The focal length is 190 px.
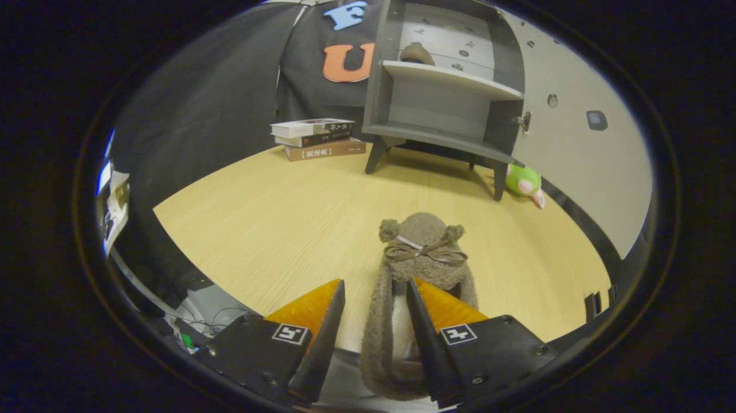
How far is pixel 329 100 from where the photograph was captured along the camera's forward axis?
751 millimetres

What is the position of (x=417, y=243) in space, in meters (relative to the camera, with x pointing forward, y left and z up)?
(0.163, -0.044, -0.038)

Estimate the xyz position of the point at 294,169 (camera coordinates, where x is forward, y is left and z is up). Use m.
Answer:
(0.447, 0.186, 0.107)

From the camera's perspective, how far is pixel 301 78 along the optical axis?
2.346 feet

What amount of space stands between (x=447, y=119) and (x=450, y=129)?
40 mm

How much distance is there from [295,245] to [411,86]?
1.994 ft

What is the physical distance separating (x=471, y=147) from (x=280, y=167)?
45.4 cm

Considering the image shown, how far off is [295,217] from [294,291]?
14.2 centimetres

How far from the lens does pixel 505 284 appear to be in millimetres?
195

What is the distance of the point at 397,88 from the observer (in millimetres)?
497

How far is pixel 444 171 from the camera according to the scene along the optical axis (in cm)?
52.7

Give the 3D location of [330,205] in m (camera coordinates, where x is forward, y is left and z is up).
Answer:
(0.322, 0.064, 0.001)

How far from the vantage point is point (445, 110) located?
50.0 cm

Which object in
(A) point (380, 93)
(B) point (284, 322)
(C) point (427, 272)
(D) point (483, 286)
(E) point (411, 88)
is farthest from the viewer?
(E) point (411, 88)

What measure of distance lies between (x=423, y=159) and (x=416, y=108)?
19.9 cm

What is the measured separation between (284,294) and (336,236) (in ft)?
0.379

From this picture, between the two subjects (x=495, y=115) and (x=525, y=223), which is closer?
(x=525, y=223)

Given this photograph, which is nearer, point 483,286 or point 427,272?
point 427,272

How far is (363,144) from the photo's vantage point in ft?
1.851

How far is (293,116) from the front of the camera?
0.845 meters

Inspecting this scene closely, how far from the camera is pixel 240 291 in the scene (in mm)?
161

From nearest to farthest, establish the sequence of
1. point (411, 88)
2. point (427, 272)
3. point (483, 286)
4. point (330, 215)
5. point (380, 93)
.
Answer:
point (427, 272) < point (483, 286) < point (330, 215) < point (380, 93) < point (411, 88)

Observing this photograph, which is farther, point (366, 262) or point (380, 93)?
point (380, 93)
